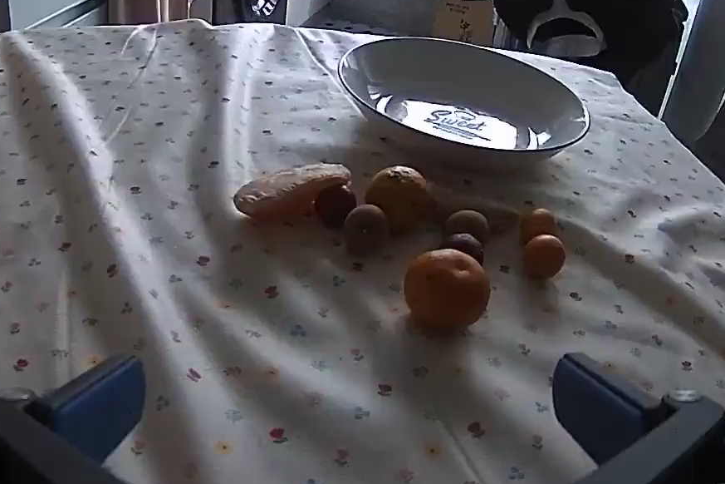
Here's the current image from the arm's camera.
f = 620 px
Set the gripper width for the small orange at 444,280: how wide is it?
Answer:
4.3 cm
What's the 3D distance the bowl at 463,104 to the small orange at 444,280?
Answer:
27.3 cm
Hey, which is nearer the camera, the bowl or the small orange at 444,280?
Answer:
the small orange
